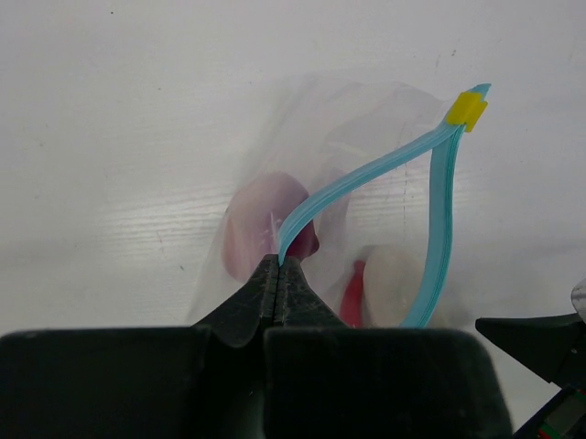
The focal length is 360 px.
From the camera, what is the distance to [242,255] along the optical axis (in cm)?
29.4

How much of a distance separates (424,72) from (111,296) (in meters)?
0.330

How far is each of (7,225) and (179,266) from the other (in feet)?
0.478

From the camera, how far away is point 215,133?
30.2cm

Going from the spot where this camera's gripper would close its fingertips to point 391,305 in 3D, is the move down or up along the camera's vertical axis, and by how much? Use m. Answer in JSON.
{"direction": "down", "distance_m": 0.048}

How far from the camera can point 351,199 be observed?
308mm

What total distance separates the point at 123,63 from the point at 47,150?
96 mm

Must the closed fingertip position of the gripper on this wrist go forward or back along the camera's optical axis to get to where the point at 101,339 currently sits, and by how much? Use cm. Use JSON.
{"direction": "back", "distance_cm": 11.6}

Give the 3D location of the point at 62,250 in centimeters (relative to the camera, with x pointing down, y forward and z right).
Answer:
(2.1, 29.8, -19.6)

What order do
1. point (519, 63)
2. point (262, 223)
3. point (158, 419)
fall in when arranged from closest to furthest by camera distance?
point (158, 419) → point (262, 223) → point (519, 63)

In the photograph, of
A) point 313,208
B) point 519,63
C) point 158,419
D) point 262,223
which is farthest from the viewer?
point 519,63

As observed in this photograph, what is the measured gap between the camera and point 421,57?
0.308 m

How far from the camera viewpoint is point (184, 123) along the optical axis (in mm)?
301

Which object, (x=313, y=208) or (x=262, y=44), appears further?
(x=262, y=44)

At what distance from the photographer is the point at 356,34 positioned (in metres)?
0.305

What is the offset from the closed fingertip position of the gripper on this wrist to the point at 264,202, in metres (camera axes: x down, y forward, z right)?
(-0.034, 0.144, -0.020)

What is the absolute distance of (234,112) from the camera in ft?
0.992

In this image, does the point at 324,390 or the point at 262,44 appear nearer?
the point at 324,390

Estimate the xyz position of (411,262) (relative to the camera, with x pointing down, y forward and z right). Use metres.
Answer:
(0.032, 0.295, 0.096)

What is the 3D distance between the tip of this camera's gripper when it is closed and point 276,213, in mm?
144

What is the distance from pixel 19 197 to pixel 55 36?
137mm

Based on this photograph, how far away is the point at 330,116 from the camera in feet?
1.003

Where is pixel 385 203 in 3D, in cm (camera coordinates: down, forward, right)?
(-1.8, 31.0, 7.8)

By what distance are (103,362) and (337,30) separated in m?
0.330

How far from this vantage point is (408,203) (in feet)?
1.019

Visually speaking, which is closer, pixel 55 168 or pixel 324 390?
pixel 324 390

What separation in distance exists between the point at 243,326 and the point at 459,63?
1.057 feet
